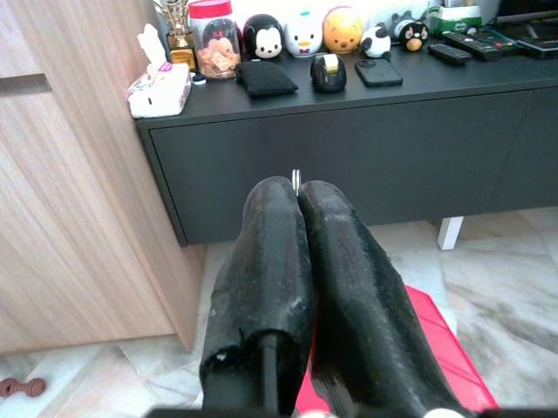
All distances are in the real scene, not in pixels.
1. Between point (297, 221) and point (168, 210), what's the distance? Answer in a sentence.
Point (297, 221) and point (168, 210) sit about 80.7 cm from each other.
2. camera to point (168, 210) distance pls
Answer in a sentence.
Seen from the camera, point (168, 210) lies at a depth of 83.5 cm.
3. Estimate depth: point (500, 130). Answer in a sentence.
The picture puts point (500, 130) at a depth of 77.1 cm.
4. Based on this photo, what's the distance between point (500, 130) and point (72, 323)? Answer in a sentence.
Taking depth into account, point (500, 130) and point (72, 323) are 106.9 cm apart.
5. Can you tell if point (297, 221) is more than 9.7 cm away from the camera? (Y/N)
N
6. What's the distance to point (72, 323) from the camera position? Answer in a sentence.
The z-distance from the camera to point (72, 323) is 81.1 cm.
